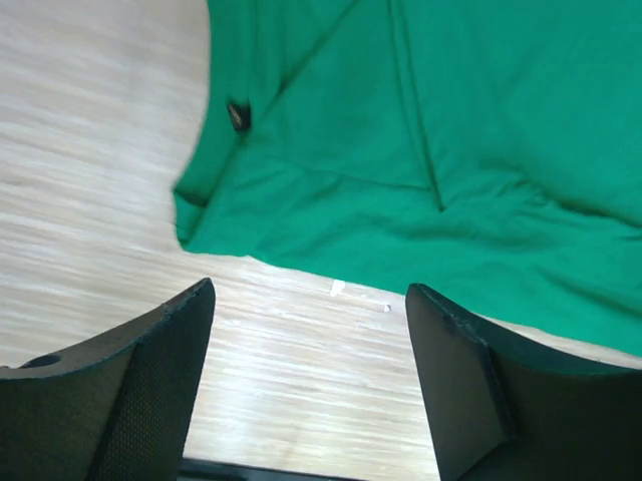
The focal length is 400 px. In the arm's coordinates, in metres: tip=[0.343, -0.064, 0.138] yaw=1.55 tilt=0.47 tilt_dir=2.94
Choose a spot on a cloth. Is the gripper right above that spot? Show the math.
Cloth: at (448, 145)
Spot straight below the gripper: (297, 194)
Gap right in the image ≈ 0.102 m
Gap up in the image ≈ 0.032 m
Image right, in the arm's axes = (cos(yaw), sin(yaw)) = (cos(1.55), sin(1.55)) = (0.021, 1.000)
Image up, in the arm's axes = (-sin(yaw), cos(yaw)) = (-1.000, 0.021)
Move = gap right × image right + gap up × image up = 0.102 × (0.021, 1.000) + 0.032 × (-1.000, 0.021) = (-0.030, 0.103) m
Goal = tip + move = (0.343, -0.064) + (-0.030, 0.103) = (0.313, 0.039) m
Length of the move = √((-0.030)² + 0.103²) = 0.107 m
Lined up (within 0.02 m)? 0.107 ≥ 0.02, so no
